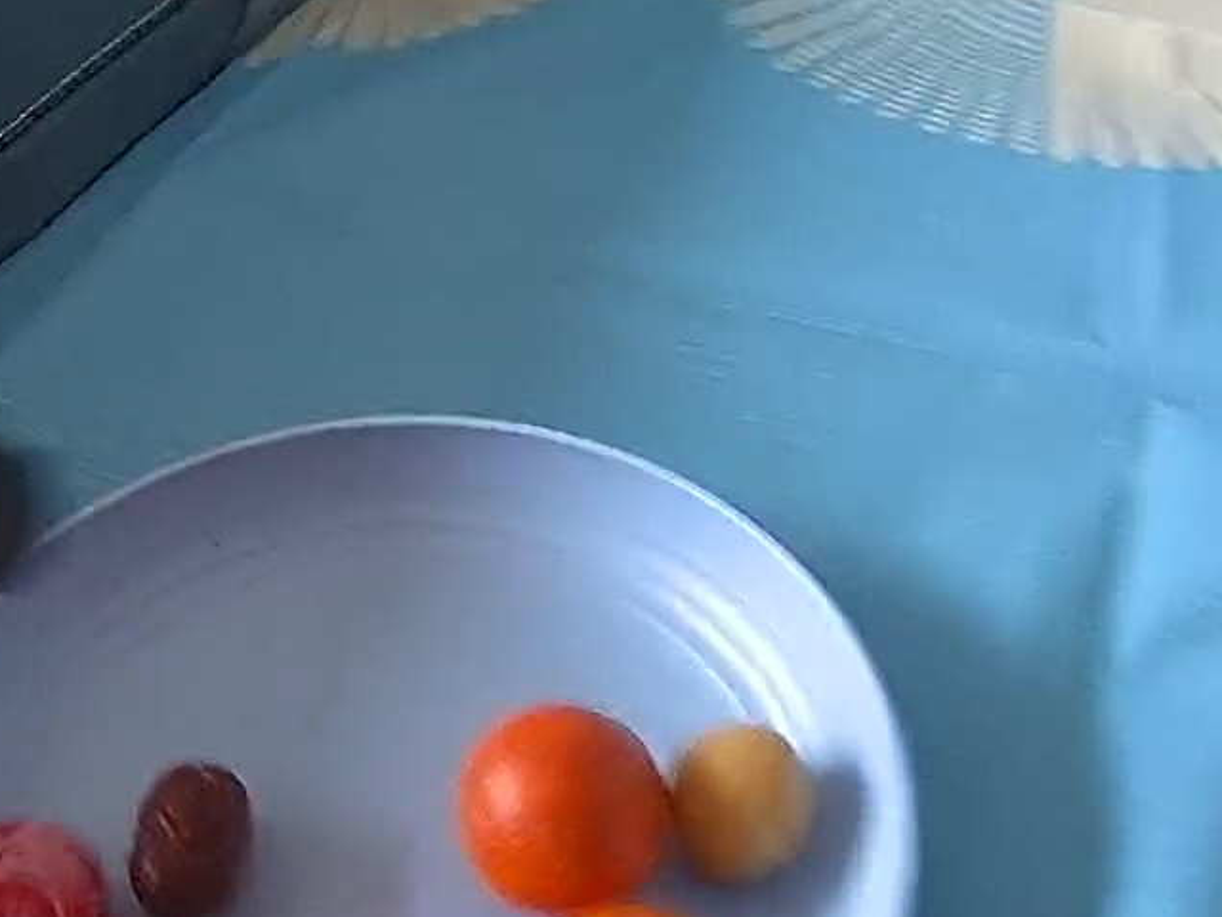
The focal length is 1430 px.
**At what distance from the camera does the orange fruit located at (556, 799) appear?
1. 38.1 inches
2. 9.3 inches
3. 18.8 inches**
2.

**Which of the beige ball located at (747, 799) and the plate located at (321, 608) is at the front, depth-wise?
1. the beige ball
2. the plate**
1.

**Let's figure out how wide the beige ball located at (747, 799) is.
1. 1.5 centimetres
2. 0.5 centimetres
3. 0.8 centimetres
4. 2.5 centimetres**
4.

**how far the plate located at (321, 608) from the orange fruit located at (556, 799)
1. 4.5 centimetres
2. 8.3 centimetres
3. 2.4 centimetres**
2.

